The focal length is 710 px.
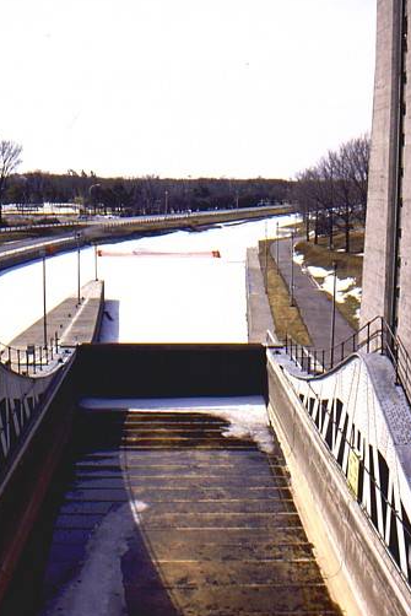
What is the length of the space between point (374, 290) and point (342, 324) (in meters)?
13.6

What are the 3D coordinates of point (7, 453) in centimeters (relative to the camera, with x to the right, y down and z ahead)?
(-380, 280, 1357)

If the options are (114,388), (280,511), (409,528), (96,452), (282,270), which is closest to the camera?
(409,528)

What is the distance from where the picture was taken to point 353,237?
60.4 metres

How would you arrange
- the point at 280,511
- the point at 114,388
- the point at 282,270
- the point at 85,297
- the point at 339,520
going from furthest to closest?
the point at 282,270
the point at 85,297
the point at 114,388
the point at 280,511
the point at 339,520

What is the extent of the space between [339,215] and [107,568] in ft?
174

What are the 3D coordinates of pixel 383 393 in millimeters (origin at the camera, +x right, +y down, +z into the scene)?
(2813, 1348, 11193)

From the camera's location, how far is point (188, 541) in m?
13.7

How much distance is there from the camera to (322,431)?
49.2 feet

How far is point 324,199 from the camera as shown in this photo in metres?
70.3

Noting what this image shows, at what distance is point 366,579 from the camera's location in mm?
10397

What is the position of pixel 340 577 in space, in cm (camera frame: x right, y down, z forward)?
(224, 448, 1180)

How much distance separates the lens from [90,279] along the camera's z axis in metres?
44.1

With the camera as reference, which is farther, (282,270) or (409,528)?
(282,270)

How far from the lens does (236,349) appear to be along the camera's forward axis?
2399 cm

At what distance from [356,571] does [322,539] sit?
2350 millimetres

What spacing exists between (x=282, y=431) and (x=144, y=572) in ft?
24.1

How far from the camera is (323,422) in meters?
15.2

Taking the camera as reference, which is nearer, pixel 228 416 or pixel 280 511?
pixel 280 511

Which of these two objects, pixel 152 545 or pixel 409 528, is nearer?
pixel 409 528

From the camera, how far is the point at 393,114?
1495 centimetres

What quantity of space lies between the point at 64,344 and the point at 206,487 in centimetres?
903

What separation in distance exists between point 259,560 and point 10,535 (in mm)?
4550
